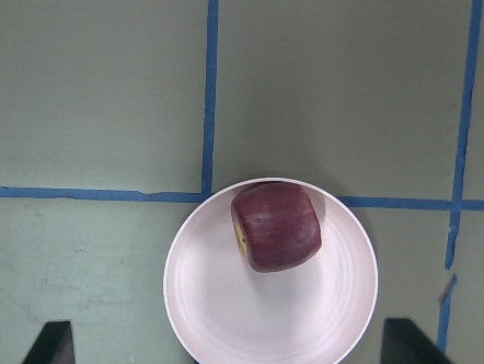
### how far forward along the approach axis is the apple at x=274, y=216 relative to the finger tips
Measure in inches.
about 10.3 inches

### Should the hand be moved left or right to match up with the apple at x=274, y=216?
right

